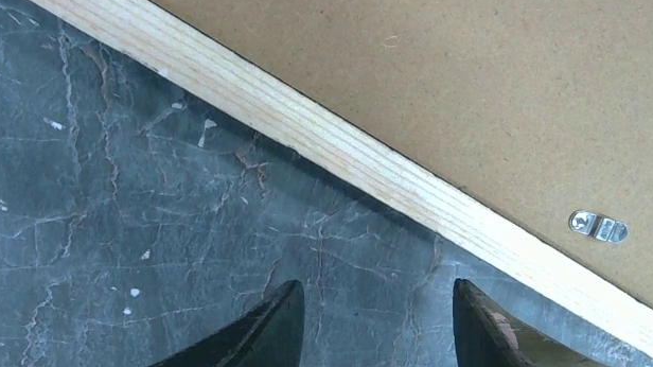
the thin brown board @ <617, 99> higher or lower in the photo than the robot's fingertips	Higher
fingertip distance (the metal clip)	76 mm
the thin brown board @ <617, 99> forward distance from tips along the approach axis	45 mm
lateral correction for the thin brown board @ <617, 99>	Right
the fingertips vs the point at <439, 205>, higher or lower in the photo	Lower
